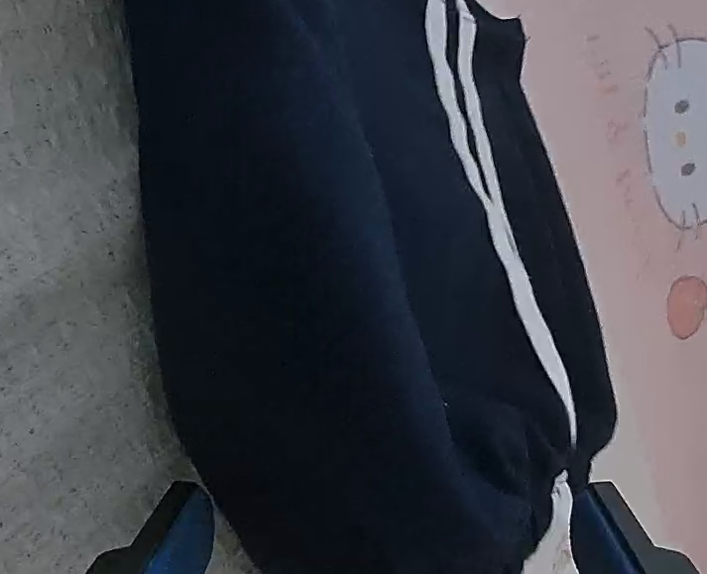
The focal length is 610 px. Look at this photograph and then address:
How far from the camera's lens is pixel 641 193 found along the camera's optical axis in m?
0.473

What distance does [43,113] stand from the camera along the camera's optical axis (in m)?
0.124

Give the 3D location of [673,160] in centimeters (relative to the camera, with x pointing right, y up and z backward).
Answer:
(27.0, 11.1, -46.5)

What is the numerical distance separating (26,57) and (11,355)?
67 millimetres

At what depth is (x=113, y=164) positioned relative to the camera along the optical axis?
139 millimetres

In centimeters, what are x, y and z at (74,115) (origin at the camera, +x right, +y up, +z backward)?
(-6.6, 4.1, -13.0)

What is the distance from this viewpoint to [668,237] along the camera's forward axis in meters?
0.494

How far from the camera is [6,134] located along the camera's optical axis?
11.6 cm

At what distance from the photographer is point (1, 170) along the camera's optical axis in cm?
11.5

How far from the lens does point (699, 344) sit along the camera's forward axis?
1.749 feet

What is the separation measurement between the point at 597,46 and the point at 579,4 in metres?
0.039

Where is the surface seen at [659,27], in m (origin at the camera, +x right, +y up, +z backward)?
(0.242, 0.214, -0.420)

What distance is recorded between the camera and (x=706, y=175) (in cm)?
46.9

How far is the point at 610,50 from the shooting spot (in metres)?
0.422
